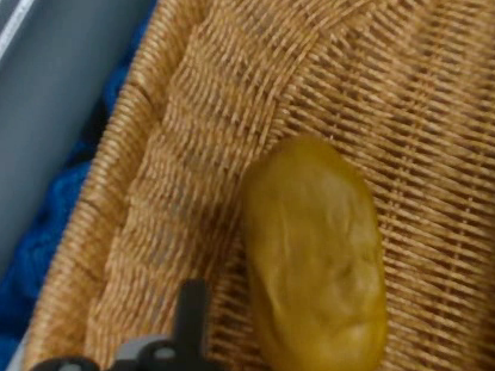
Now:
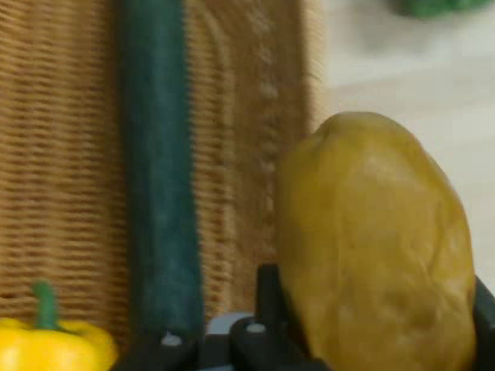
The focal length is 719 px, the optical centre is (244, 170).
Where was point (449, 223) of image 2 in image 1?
out of view
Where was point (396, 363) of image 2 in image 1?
out of view
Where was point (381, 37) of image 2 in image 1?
out of view
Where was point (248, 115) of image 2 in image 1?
out of view
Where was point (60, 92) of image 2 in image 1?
[445, 143]
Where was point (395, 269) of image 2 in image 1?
out of view
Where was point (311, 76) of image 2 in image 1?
out of view
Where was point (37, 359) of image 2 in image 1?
out of view
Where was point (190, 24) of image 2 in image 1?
out of view
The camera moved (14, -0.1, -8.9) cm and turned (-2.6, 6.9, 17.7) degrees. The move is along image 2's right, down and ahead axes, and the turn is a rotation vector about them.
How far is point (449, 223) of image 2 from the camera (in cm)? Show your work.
Match in image 1: out of view, so can't triangulate
Estimated depth ≈ 15.4 cm
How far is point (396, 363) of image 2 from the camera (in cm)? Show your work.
Match in image 1: out of view, so can't triangulate
Estimated depth ≈ 14.1 cm
